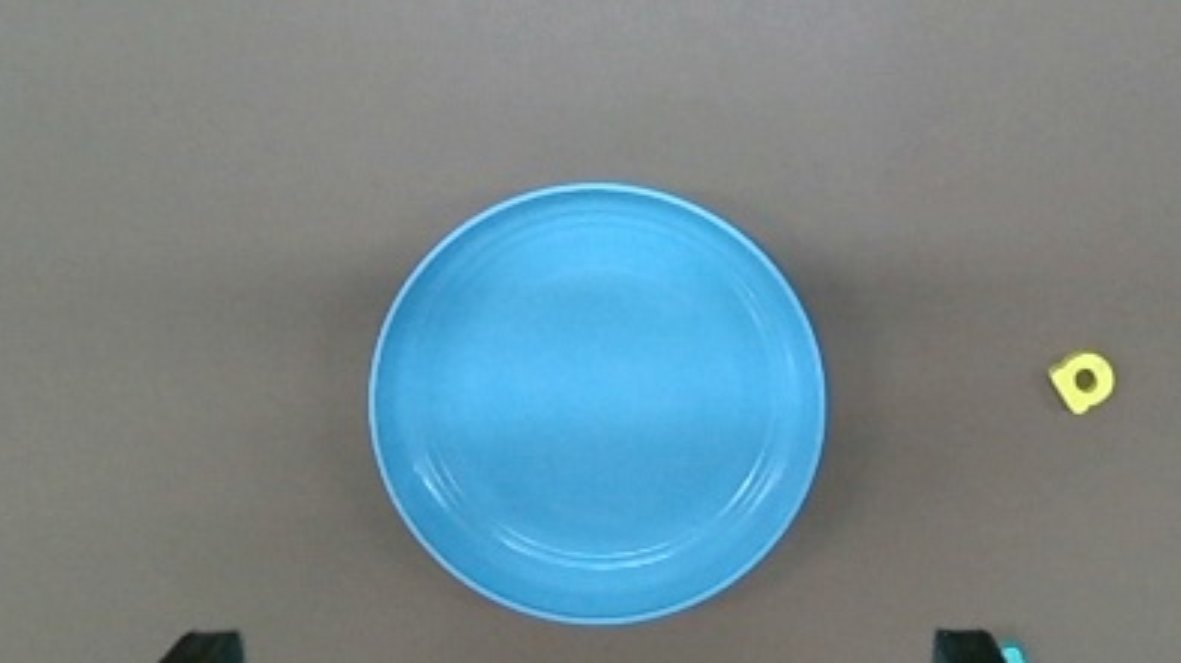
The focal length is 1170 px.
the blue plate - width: 8 in.
